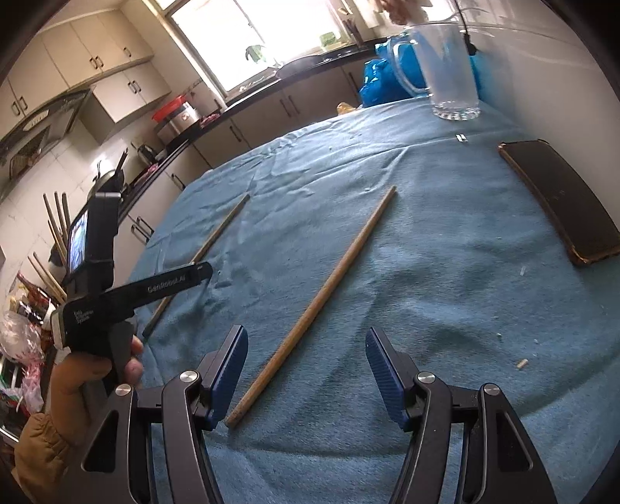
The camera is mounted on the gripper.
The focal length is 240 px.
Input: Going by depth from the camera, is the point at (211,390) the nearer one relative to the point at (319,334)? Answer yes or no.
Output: yes
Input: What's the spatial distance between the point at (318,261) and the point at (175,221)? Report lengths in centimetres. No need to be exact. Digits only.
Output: 37
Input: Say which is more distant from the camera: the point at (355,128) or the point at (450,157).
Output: point at (355,128)
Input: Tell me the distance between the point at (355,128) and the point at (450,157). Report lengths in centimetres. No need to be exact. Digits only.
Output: 19
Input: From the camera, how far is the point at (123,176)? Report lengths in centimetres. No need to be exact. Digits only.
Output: 102
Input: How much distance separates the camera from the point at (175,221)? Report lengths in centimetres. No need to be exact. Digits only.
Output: 42
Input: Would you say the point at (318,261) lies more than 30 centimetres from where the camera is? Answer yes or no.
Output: no
